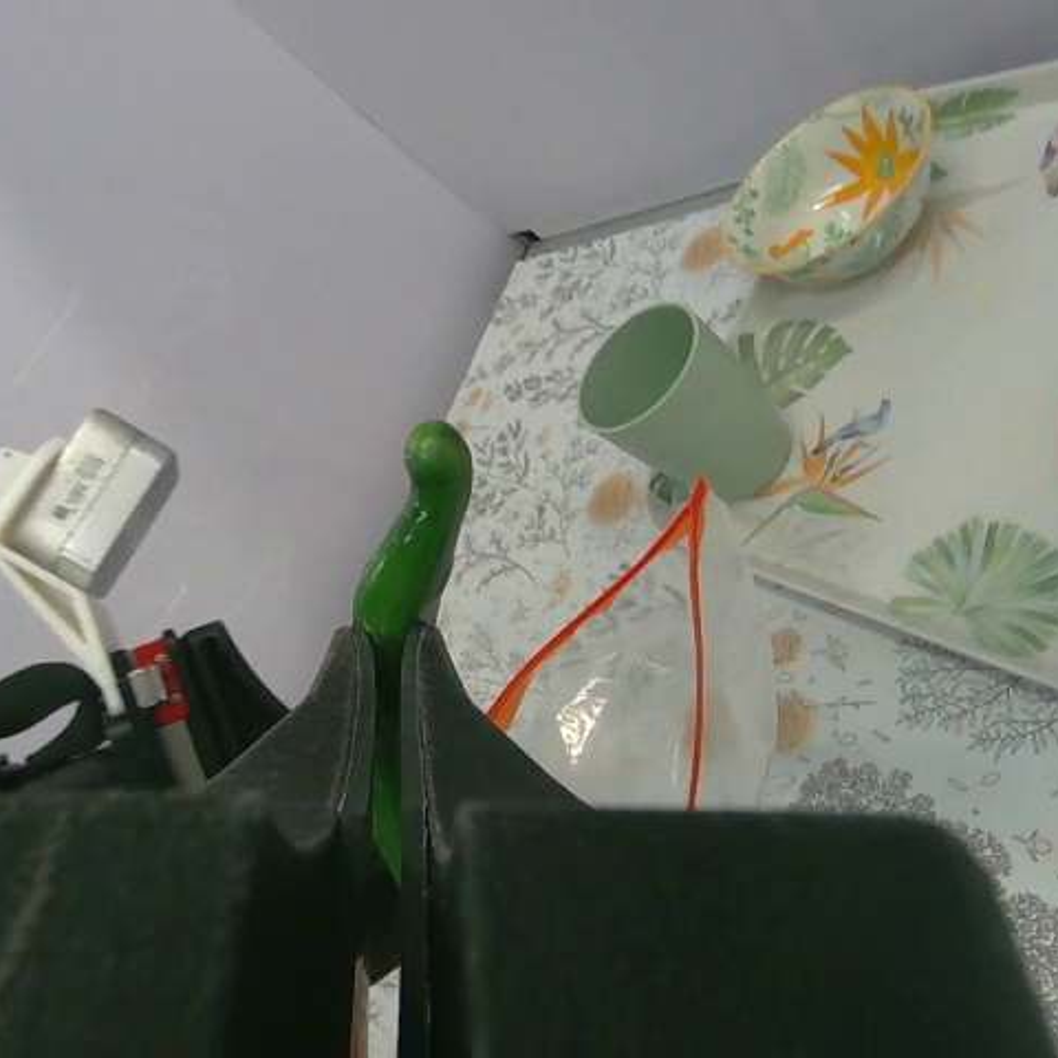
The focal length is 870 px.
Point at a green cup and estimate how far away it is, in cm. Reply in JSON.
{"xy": [688, 406], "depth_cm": 42.6}
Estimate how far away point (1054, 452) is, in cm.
37.0
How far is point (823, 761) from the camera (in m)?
0.398
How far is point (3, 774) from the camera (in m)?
0.221
